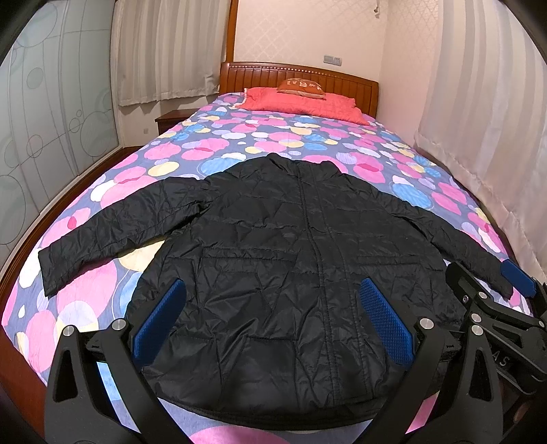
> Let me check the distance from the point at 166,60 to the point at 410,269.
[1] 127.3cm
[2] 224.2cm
2
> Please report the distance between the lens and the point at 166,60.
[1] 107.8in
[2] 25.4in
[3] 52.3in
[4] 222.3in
3
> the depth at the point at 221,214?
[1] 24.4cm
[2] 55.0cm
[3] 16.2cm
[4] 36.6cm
4
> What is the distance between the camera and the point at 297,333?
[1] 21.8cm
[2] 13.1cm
1
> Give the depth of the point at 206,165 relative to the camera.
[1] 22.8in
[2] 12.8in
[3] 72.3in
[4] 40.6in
1
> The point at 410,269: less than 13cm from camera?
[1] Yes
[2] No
2
